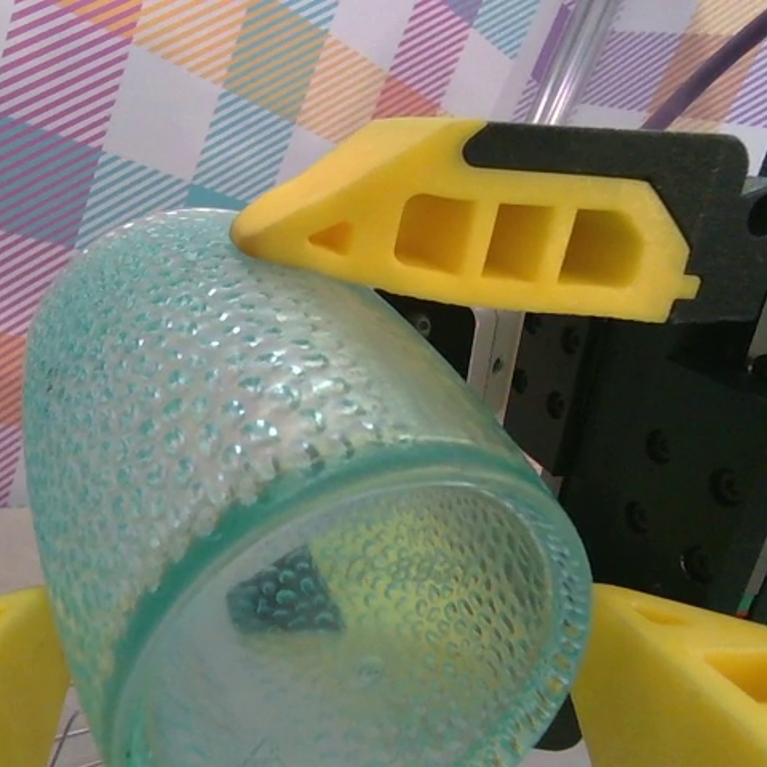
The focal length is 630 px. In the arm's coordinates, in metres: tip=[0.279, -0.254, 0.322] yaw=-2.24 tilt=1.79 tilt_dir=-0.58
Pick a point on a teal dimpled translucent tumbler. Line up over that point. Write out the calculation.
Teal dimpled translucent tumbler: pixel (425, 568)
Going straight down, the gripper lands at: (317, 623)
Gap right in the image: about 0.011 m
Gap up in the image: about -0.003 m
Image right, in the arm's axes = (cos(yaw), sin(yaw)) = (cos(-2.24), sin(-2.24)) = (-0.620, -0.784)
Image up, in the arm's axes = (-sin(yaw), cos(yaw)) = (0.784, -0.620)
Move = gap right * image right + gap up * image up = 0.011 * (-0.620, -0.784) + (-0.003) * (0.784, -0.620) = (-0.009, -0.007) m
Goal = tip + move = (0.279, -0.254) + (-0.009, -0.007) = (0.270, -0.261) m
Distance to move = sqrt((-0.009)^2 + (-0.007)^2) = 0.011 m
Lined up before the move (within 0.02 m)? 0.011 < 0.02, so yes
